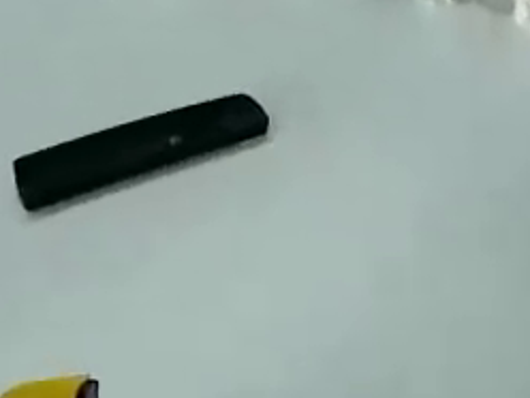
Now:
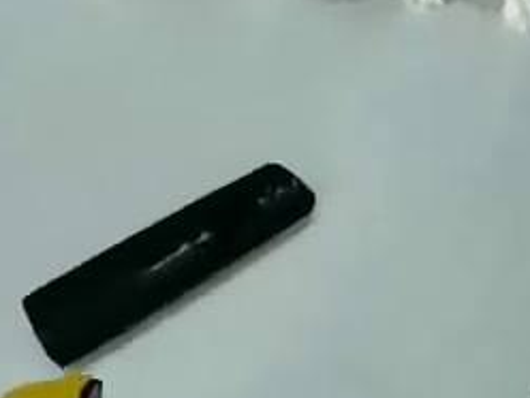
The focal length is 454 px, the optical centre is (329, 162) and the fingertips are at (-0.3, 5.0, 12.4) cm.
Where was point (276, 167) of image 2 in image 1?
[250, 102]
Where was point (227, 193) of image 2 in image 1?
[198, 110]
